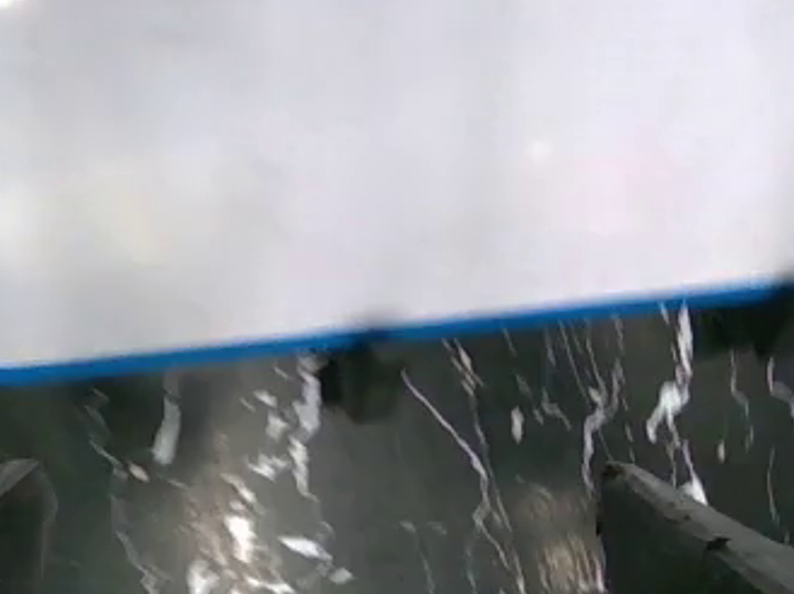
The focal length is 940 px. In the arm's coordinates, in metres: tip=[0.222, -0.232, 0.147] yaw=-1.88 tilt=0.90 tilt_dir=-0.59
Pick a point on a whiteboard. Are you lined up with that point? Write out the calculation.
Whiteboard: at (254, 59)
Spot straight below the gripper: (165, 412)
Error right in the picture ~ 0.006 m
Error up in the picture ~ 0.084 m
Picture right, in the arm's axes = (cos(yaw), sin(yaw)) = (cos(-1.88), sin(-1.88)) = (-0.304, -0.953)
Picture up, in the arm's axes = (-sin(yaw), cos(yaw)) = (0.953, -0.304)
Move = error right * picture right + error up * picture up = 0.006 * (-0.304, -0.953) + 0.084 * (0.953, -0.304) = (0.078, -0.031) m
New position = tip + move = (0.222, -0.232) + (0.078, -0.031) = (0.300, -0.263) m
Length of the move = sqrt(0.078**2 + (-0.031)**2) = 0.084 m
Lined up (within 0.02 m)? 0.084 >= 0.02, so no
